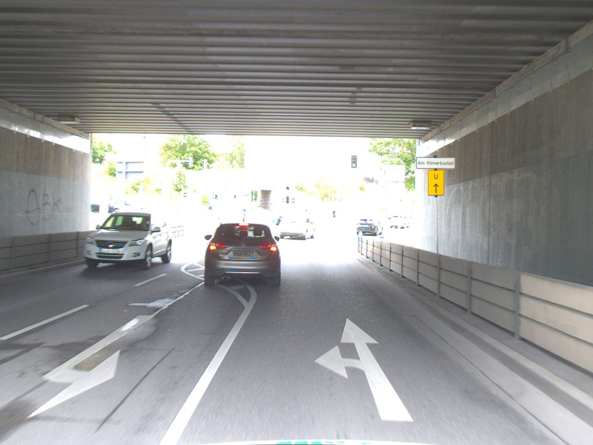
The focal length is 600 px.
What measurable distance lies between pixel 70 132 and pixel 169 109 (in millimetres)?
6584

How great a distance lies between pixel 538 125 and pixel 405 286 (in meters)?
4.42

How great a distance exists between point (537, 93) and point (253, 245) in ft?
22.7

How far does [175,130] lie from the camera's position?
2444 centimetres

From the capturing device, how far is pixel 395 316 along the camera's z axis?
989cm

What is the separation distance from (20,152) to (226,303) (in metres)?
12.3

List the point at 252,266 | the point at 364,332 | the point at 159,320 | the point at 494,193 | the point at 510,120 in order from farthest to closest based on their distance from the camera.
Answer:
the point at 494,193
the point at 510,120
the point at 252,266
the point at 159,320
the point at 364,332

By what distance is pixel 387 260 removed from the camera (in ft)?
62.0

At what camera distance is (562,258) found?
462 inches

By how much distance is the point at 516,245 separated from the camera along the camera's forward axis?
46.5ft

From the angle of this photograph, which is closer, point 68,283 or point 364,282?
point 68,283

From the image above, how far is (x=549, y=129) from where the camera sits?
1242 centimetres

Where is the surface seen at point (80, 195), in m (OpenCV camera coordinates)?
(-9.15, -1.07, 25.25)

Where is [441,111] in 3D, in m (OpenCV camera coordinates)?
(4.75, -3.47, 19.68)

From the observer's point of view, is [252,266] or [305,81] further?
[305,81]

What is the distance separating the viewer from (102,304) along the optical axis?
10.6 metres

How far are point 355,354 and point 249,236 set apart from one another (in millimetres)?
6455

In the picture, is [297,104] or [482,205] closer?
[482,205]

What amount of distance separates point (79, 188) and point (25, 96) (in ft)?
24.3

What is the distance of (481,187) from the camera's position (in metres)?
17.0

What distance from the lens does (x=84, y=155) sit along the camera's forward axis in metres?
25.6

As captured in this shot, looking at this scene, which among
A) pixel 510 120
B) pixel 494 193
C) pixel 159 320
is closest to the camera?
pixel 159 320

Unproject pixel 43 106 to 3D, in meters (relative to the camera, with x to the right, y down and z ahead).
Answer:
(-8.36, -3.66, 19.70)
